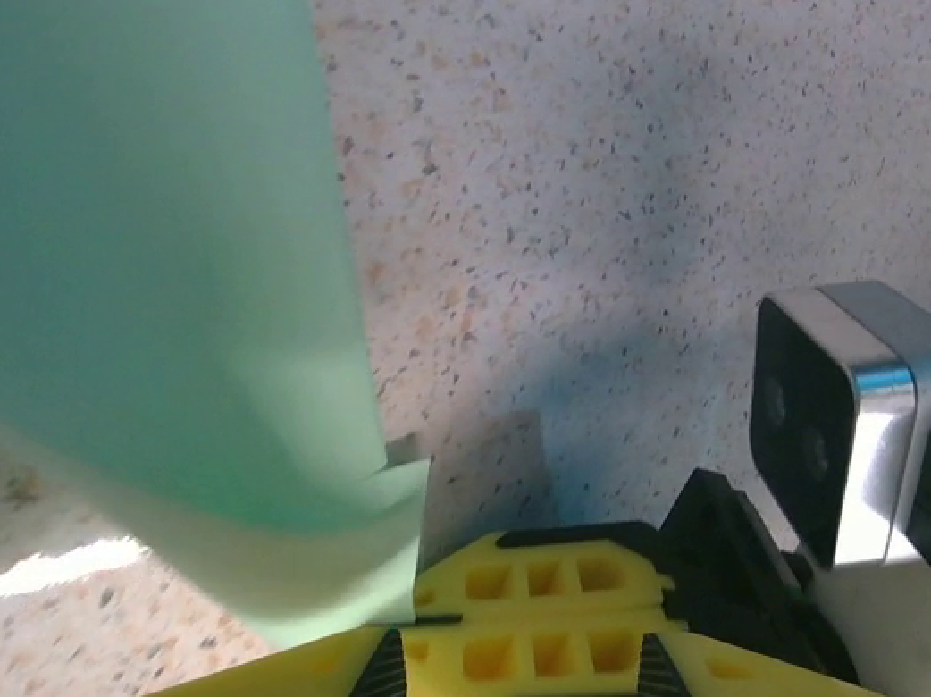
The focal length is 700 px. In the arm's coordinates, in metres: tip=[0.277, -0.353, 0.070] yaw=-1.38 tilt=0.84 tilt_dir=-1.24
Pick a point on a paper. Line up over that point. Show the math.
Paper: at (140, 283)
Where the gripper would land: (290, 512)
Gap right in the image ≈ -0.019 m
Gap up in the image ≈ 0.046 m
Image right, in the arm's axes = (cos(yaw), sin(yaw)) = (cos(-1.38), sin(-1.38)) = (0.190, -0.982)
Image up, in the arm's axes = (-sin(yaw), cos(yaw)) = (0.982, 0.190)
Move = gap right × image right + gap up × image up = -0.019 × (0.190, -0.982) + 0.046 × (0.982, 0.190) = (0.042, 0.027) m
Target = tip + move = (0.277, -0.353) + (0.042, 0.027) = (0.319, -0.326) m
Length of the move = √(0.042² + 0.027²) = 0.050 m
Lined up to begin with (within 0.02 m)? 0.050 ≥ 0.02, so no
